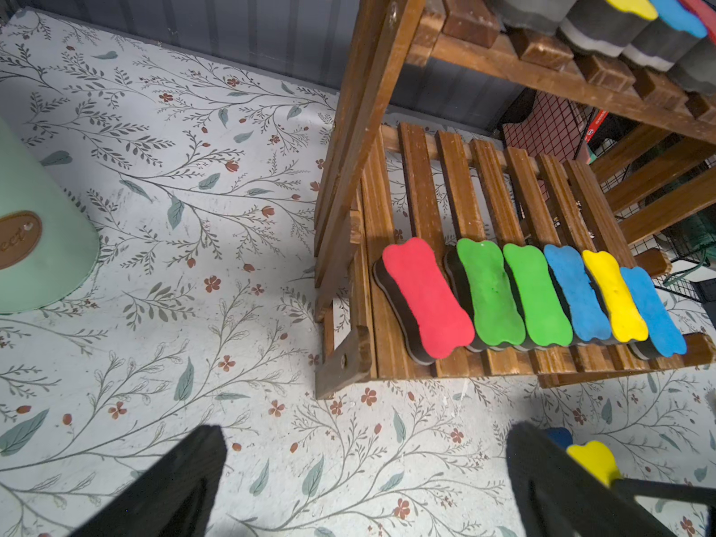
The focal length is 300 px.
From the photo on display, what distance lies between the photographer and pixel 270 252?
34.8 centimetres

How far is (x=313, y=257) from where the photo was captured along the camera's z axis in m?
0.361

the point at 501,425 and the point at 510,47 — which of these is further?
the point at 501,425

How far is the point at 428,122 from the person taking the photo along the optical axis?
1.732 feet

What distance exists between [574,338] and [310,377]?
0.742 ft

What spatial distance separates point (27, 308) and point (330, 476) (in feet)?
0.963

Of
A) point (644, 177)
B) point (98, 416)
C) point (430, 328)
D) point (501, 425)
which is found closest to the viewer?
point (430, 328)

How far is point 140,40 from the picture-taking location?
420mm

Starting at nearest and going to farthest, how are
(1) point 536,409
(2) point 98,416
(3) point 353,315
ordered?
(3) point 353,315 < (2) point 98,416 < (1) point 536,409

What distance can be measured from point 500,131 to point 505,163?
33.9 centimetres

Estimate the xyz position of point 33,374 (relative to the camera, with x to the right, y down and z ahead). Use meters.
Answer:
(-0.263, 0.080, 0.245)

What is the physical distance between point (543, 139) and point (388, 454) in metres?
0.479

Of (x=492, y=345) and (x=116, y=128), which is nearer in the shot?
(x=492, y=345)

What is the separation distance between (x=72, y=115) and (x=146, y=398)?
31.6 cm

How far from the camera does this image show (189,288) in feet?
1.007

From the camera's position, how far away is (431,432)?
31.3 centimetres

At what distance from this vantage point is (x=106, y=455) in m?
0.238

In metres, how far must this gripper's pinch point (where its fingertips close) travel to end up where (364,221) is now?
0.141

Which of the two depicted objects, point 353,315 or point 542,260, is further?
point 542,260

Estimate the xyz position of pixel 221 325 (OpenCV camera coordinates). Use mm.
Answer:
(-135, 53, 301)

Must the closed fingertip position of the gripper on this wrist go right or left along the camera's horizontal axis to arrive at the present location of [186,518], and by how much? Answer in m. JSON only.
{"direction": "left", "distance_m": 0.047}

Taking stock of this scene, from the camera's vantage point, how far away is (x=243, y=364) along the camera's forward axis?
0.292 meters

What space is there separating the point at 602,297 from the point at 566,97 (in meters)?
0.147

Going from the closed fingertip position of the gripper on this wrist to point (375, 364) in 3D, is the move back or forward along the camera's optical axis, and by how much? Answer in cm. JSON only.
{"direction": "forward", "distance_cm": 7.6}

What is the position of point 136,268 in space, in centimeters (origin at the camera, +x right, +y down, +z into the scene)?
(-22.0, 0.0, 30.1)

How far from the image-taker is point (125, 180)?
33.4 centimetres

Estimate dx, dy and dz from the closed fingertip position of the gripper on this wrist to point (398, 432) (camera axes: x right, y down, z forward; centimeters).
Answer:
(4.1, 10.5, 20.9)
